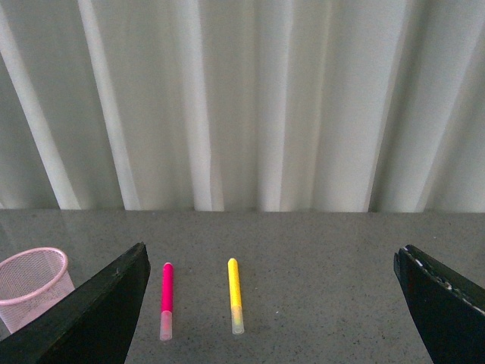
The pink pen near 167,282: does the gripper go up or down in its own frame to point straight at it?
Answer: down
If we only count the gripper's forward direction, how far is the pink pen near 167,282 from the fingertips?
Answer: ~24.6 cm
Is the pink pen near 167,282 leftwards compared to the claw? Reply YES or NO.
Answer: YES
